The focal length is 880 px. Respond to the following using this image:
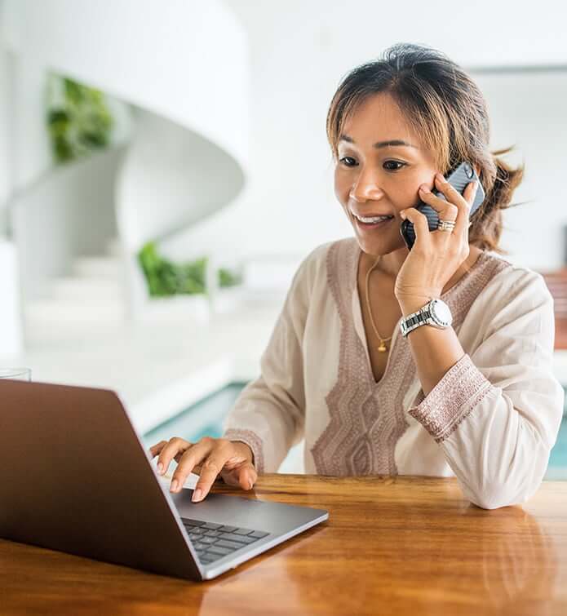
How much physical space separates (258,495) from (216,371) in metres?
4.97

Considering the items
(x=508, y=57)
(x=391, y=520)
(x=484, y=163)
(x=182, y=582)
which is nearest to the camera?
(x=182, y=582)

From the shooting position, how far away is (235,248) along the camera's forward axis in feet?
37.4

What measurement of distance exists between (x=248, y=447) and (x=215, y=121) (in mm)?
7442

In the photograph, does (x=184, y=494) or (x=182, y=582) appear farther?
(x=184, y=494)

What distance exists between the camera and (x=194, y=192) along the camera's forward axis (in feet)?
34.5

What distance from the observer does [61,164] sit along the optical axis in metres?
10.5

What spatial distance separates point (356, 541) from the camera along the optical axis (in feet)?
3.33

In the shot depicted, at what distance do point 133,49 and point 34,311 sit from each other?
10.9 feet

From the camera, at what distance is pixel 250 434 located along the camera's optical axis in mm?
1526

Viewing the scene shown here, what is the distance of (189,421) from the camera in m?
5.25

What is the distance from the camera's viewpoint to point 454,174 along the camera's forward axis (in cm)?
149

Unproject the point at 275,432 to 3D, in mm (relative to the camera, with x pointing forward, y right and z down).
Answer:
(1628, -15, 230)

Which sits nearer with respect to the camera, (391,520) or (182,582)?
(182,582)

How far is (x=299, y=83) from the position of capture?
10.8 metres

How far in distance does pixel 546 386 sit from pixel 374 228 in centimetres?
39

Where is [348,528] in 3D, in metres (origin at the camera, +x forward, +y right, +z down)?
(1.07, 0.08, 0.27)

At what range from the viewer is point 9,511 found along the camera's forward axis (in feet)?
3.36

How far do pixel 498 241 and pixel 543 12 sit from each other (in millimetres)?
9502

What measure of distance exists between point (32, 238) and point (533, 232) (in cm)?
586

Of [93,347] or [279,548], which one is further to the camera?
[93,347]

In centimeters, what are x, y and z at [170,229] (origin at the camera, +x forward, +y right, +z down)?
(1081, -140, -96)

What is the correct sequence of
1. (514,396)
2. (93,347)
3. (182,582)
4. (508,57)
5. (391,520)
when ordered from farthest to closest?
(508,57) → (93,347) → (514,396) → (391,520) → (182,582)
